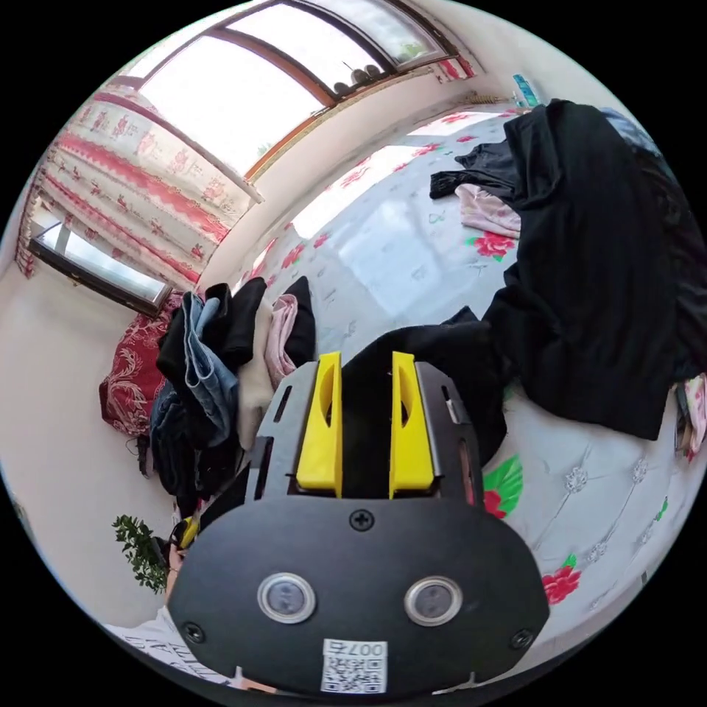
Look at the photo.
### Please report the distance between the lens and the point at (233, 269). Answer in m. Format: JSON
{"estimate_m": 1.273}

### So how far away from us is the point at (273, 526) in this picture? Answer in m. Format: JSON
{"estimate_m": 0.042}

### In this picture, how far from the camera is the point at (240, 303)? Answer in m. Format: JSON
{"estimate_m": 0.392}

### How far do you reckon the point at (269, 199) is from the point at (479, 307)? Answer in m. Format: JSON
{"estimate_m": 1.388}

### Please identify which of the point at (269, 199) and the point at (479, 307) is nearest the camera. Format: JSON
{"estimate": "point at (479, 307)"}

